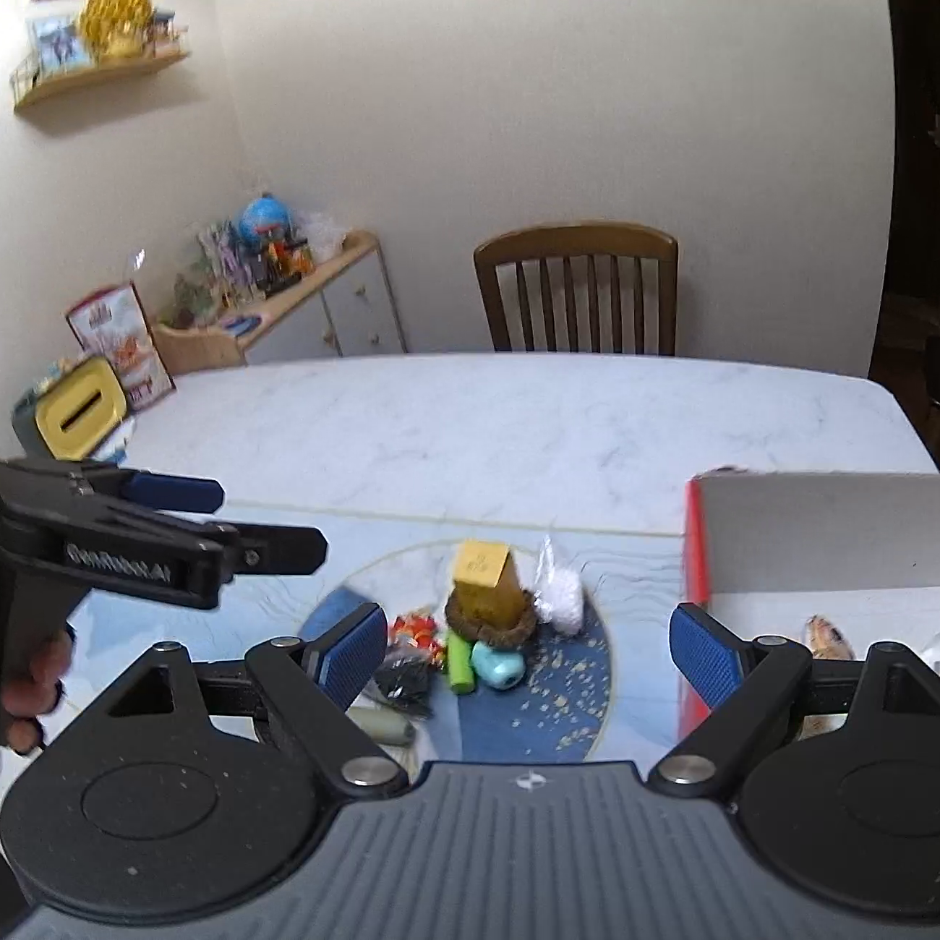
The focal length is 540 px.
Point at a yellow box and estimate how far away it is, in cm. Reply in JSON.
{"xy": [488, 588], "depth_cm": 32.4}
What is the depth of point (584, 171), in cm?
108.3
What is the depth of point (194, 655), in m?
0.38
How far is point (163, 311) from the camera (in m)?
0.89
